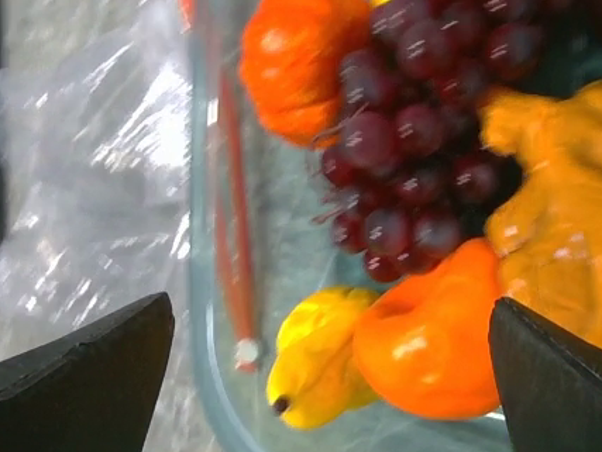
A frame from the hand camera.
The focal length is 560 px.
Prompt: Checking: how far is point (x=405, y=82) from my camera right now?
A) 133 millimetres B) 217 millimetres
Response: B)

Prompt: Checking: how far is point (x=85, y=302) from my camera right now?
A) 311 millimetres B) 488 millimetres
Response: B)

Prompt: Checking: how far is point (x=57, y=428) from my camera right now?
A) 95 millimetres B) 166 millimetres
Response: A)

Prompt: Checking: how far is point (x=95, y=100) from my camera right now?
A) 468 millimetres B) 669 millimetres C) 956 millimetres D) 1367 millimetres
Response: A)

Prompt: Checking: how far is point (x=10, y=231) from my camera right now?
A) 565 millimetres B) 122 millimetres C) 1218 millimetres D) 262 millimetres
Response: A)

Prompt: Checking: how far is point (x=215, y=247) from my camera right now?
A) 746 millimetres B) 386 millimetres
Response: B)

